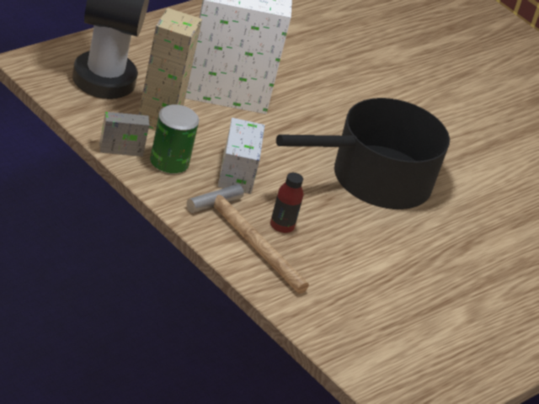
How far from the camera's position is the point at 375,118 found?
3350 mm

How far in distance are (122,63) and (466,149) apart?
0.702 metres

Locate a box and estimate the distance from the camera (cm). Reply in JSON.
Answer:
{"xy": [124, 134], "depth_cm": 317.9}

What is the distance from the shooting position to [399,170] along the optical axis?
3.189 metres

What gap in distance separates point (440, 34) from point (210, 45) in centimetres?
67.8

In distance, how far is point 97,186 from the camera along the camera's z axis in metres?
4.226

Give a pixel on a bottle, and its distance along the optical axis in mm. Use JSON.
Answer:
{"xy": [288, 204], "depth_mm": 3086}

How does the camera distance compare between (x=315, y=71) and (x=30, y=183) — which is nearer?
(x=315, y=71)

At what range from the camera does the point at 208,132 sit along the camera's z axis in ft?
10.892

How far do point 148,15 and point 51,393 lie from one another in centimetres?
81.6

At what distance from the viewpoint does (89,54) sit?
3.336m

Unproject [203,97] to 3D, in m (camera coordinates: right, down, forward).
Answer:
(-0.129, -0.204, 3.388)

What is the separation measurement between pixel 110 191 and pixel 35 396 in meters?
0.738

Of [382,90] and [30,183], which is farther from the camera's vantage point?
[30,183]

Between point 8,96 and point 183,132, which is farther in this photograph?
point 8,96

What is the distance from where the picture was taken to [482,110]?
357.8 centimetres

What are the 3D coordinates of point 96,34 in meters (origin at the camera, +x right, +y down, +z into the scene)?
(-0.327, -0.318, 3.290)

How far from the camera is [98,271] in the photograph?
398.3cm

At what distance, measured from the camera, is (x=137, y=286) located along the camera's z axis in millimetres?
3970
